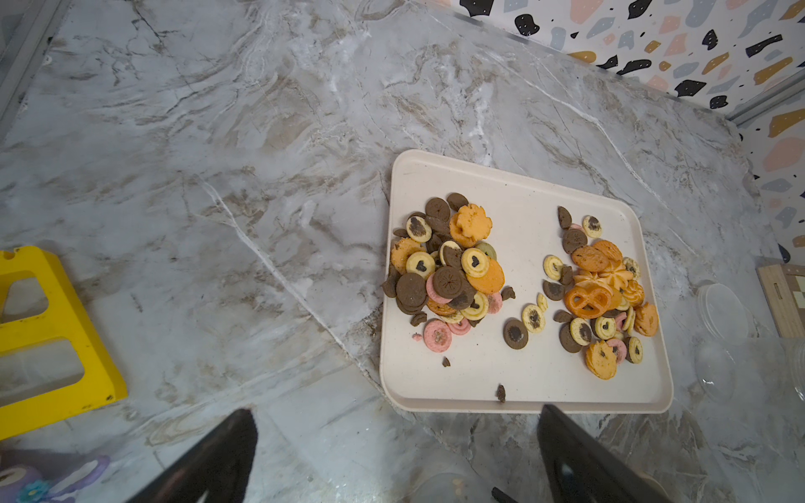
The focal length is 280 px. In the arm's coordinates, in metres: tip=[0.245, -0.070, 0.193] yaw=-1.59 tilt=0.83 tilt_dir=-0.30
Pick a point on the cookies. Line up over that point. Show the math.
Cookies: at (448, 270)
Spot straight below the gripper: (340, 384)
Error right in the picture ≈ 0.095 m
Error up in the picture ≈ 0.099 m
Picture right, in the arm's axes = (cos(yaw), sin(yaw)) = (cos(-1.59), sin(-1.59)) = (-0.019, -1.000)
Picture up, in the arm's axes = (-sin(yaw), cos(yaw)) = (1.000, -0.019)
Move = error right × picture right + error up × picture up = 0.095 × (-0.019, -1.000) + 0.099 × (1.000, -0.019) = (0.097, -0.097) m
New position = tip + move = (0.245, -0.070) + (0.097, -0.097) = (0.342, -0.167) m
Length of the move = √(0.097² + (-0.097)²) = 0.137 m
Lined up before moving (within 0.02 m)? 0.137 ≥ 0.02, so no
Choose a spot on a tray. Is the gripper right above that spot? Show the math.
Tray: at (523, 384)
Spot straight below the gripper: (340, 384)
Error right in the picture ≈ 0.198 m
Error up in the picture ≈ -0.003 m
Picture right, in the arm's axes = (cos(yaw), sin(yaw)) = (cos(-1.59), sin(-1.59)) = (-0.019, -1.000)
Picture up, in the arm's axes = (-sin(yaw), cos(yaw)) = (1.000, -0.019)
Move = error right × picture right + error up × picture up = 0.198 × (-0.019, -1.000) + (-0.003) × (1.000, -0.019) = (-0.007, -0.198) m
New position = tip + move = (0.245, -0.070) + (-0.007, -0.198) = (0.238, -0.268) m
Length of the move = √((-0.007)² + (-0.198)²) = 0.198 m
Lined up (within 0.02 m)? 0.198 ≥ 0.02, so no
